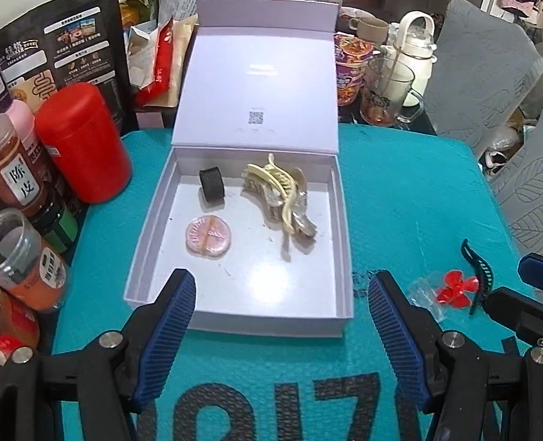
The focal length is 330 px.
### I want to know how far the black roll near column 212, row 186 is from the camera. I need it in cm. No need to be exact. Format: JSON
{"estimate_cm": 40}

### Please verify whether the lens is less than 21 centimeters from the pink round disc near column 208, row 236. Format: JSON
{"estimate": false}

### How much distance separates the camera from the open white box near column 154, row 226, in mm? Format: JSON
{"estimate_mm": 366}

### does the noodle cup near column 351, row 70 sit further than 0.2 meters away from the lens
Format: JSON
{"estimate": true}

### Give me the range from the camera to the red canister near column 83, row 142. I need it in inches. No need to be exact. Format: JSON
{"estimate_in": 14}

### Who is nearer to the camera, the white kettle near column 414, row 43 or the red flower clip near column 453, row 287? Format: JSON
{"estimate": "red flower clip"}

